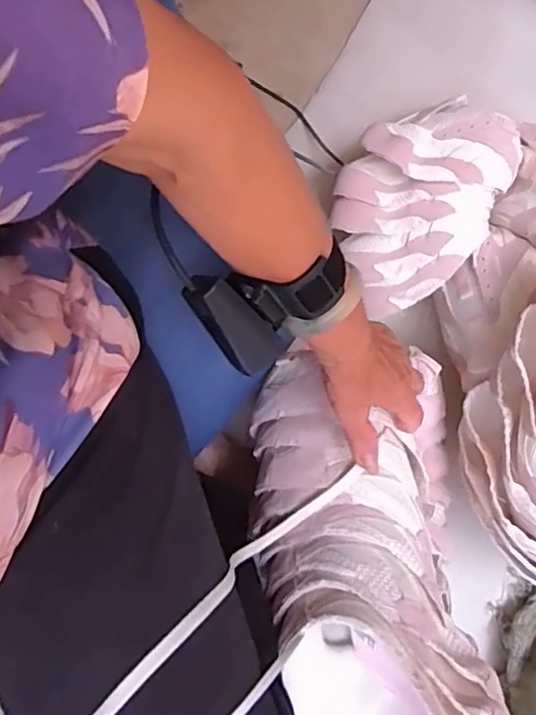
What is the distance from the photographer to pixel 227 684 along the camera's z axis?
395 millimetres

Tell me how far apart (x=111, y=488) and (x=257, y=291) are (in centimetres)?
13.6

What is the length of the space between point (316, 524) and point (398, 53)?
61.3 centimetres

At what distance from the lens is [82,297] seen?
36.1 cm

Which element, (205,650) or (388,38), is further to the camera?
(388,38)

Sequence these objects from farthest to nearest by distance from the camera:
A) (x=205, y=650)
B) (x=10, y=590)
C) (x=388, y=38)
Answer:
(x=388, y=38)
(x=205, y=650)
(x=10, y=590)

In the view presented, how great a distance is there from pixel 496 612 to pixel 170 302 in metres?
0.517

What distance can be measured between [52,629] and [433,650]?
0.797 feet

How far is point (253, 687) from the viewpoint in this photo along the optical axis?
15.65 inches

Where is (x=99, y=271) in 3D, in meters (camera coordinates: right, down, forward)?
(-0.097, -0.054, 0.381)

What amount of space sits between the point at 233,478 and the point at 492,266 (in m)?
0.366

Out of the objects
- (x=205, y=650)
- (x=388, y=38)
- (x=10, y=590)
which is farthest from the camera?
(x=388, y=38)

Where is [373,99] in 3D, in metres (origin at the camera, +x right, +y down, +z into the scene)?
(0.137, -0.336, 0.740)

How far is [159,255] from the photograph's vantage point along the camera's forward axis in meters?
0.511

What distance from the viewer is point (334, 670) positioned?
530 mm

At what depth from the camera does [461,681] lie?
17.17 inches

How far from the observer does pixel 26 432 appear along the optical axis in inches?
12.63

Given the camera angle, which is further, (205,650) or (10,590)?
(205,650)

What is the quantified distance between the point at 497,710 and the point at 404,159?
462 mm

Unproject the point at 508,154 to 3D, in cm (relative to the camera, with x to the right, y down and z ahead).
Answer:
(25.5, -21.6, 58.9)

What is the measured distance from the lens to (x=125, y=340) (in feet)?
1.233

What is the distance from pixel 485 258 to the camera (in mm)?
620
